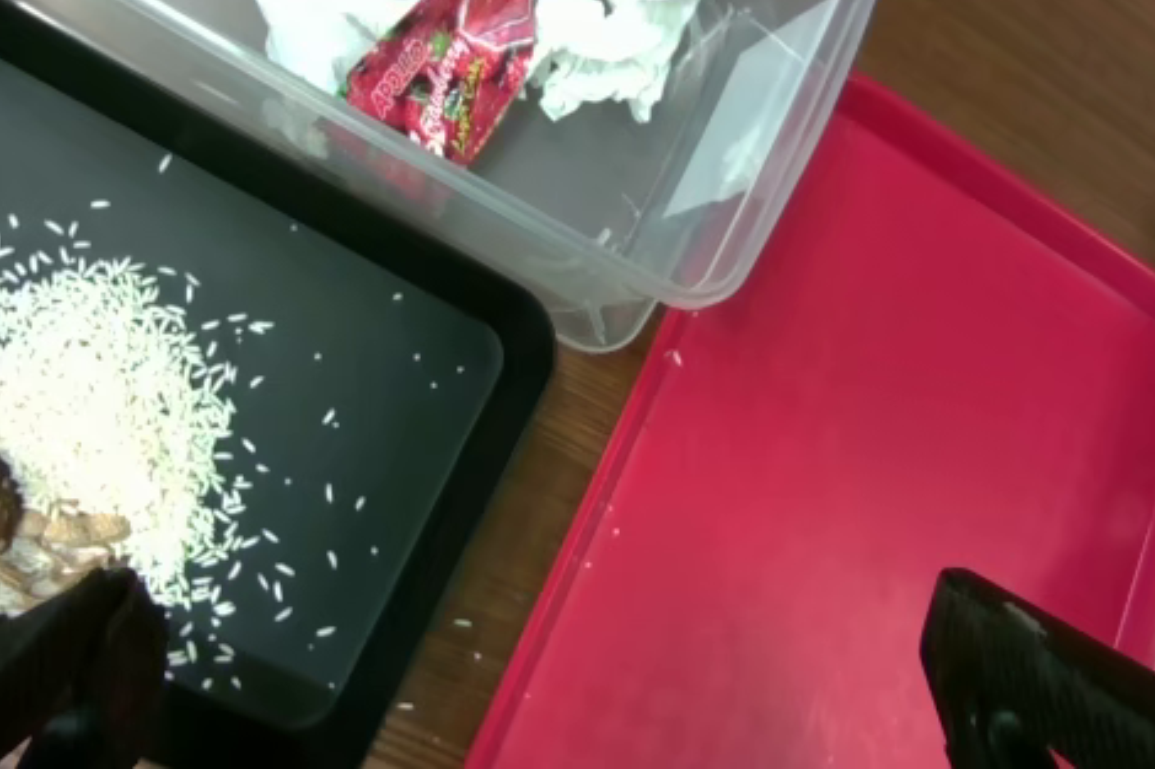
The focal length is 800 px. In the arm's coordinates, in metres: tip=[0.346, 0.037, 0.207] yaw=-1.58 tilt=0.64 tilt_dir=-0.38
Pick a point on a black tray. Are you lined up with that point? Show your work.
Black tray: pixel (409, 342)
Where the gripper would land if lowered vertically: (394, 489)
Error right in the image ≈ 0.003 m
Error up in the image ≈ 0.056 m
Image right, in the arm's axes = (cos(yaw), sin(yaw)) = (cos(-1.58), sin(-1.58)) = (-0.009, -1.000)
Image up, in the arm's axes = (-sin(yaw), cos(yaw)) = (1.000, -0.009)
Move = error right · image right + error up · image up = 0.003 · (-0.009, -1.000) + 0.056 · (1.000, -0.009) = (0.056, -0.004) m
Goal = tip + move = (0.346, 0.037) + (0.056, -0.004) = (0.402, 0.033) m
Length of the move = √(0.056² + (-0.004)²) = 0.056 m
Lined up (within 0.02 m)? 0.056 ≥ 0.02, so no
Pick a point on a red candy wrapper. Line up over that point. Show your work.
Red candy wrapper: pixel (436, 82)
Where the gripper would land if lowered vertically: (394, 489)
Error right in the image ≈ 0.009 m
Error up in the image ≈ 0.152 m
Image right, in the arm's axes = (cos(yaw), sin(yaw)) = (cos(-1.58), sin(-1.58)) = (-0.009, -1.000)
Image up, in the arm's axes = (-sin(yaw), cos(yaw)) = (1.000, -0.009)
Move = error right · image right + error up · image up = 0.009 · (-0.009, -1.000) + 0.152 · (1.000, -0.009) = (0.152, -0.010) m
Goal = tip + move = (0.346, 0.037) + (0.152, -0.010) = (0.498, 0.027) m
Length of the move = √(0.152² + (-0.010)²) = 0.152 m
Lined up before moving (within 0.02 m)? 0.152 ≥ 0.02, so no
